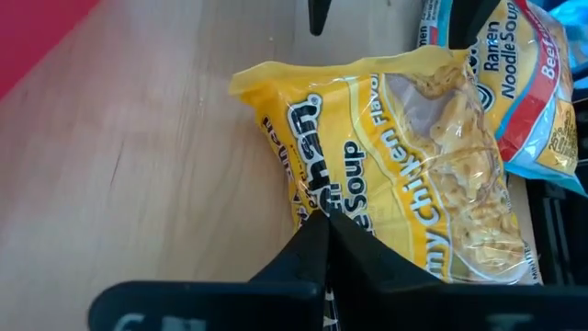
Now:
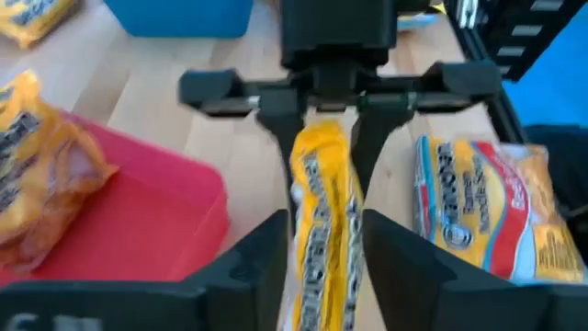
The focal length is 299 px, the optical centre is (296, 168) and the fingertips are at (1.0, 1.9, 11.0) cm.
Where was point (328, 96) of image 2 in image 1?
out of view
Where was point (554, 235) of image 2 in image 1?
[570, 116]
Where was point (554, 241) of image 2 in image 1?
[569, 122]
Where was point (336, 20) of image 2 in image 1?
out of view
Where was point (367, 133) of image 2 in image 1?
out of view
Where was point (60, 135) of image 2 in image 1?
out of view
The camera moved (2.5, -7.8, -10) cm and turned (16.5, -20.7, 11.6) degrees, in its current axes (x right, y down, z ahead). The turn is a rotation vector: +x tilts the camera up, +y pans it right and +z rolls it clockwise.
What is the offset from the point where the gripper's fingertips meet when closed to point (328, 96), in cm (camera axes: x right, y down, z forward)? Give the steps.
Match in image 1: out of view, so can't triangulate
Depth by eye ≈ 17.5 cm
Right of the camera = (x − centre x) × depth / focal length = (328 − 296) × 17.5 / 299 = 1.9 cm
Down from the camera = (y − centre y) × depth / focal length = (96 − 168) × 17.5 / 299 = -4.2 cm
From the fingertips = (right, down, depth) − fingertips = (1.9, -4.2, 17.5) − (1.0, 1.9, 11.0) = (0.9, -6.1, 6.5) cm
Between the fingers? no
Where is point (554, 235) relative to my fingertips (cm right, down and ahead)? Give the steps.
Match in image 1: (570, 116)
Lens distortion: small
With the camera's turn undone = (570, 116) rotated by (-16.5, 20.7, -11.6) degrees = (836, 101)
Shift in x = 836 − 554 = 282 px
Pixels from centre = 836 − 296 = 540 px
Depth = (focal length × move right − pixels from centre × move ahead) / shift = (299 × 2.5 − 540 × (-10)) / 282 = (747.5 − (-5400)) / 282 = 6147.5 / 282 = 21.8 cm
Right of the camera ≈ 19.1 cm
Down from the camera ≈ 5.0 cm
From the fingertips = (right, down, depth) − fingertips = (19.1, 5.0, 21.8) − (1.0, 1.9, 11.0) = (18.1, 3.1, 10.8) cm
Between the fingers? no
